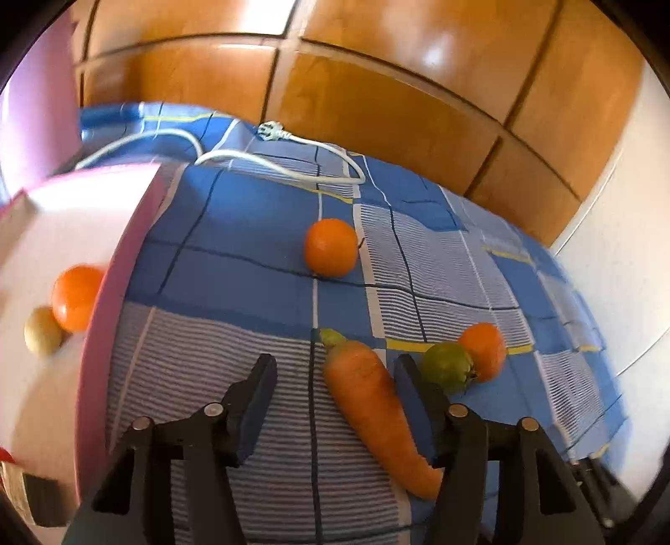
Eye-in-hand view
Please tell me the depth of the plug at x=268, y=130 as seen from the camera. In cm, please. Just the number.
31
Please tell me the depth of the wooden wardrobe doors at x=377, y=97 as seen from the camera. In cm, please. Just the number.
29
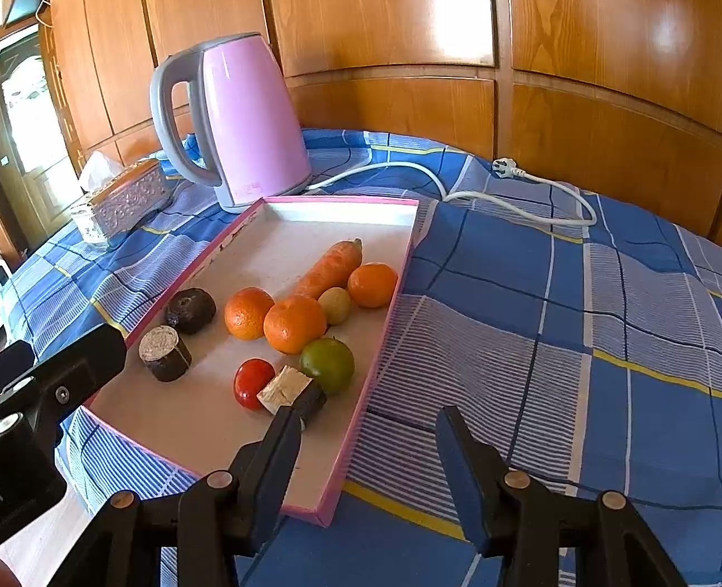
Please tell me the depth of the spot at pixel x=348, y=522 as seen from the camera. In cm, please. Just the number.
14
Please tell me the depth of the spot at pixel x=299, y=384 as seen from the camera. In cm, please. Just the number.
18
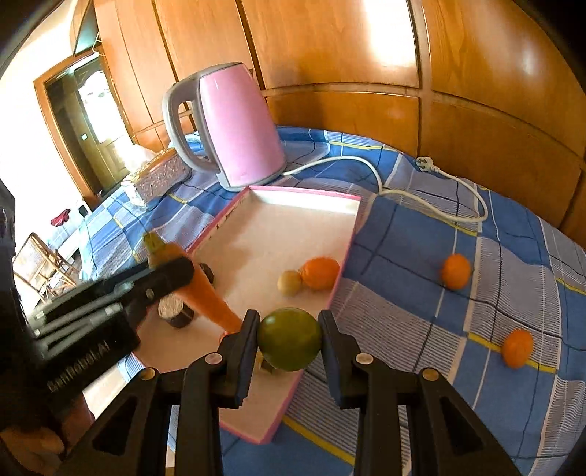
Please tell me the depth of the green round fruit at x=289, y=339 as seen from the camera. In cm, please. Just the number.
10
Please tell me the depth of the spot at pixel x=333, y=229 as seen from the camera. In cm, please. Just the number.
29
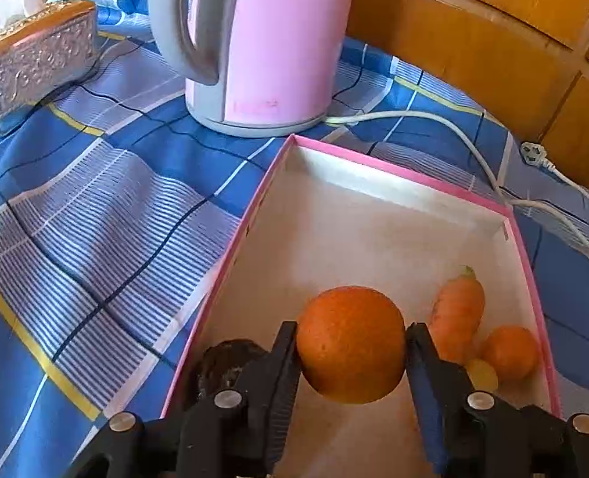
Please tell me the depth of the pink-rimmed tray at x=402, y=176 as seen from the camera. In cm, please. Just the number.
25
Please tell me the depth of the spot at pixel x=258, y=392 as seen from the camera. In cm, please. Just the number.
8
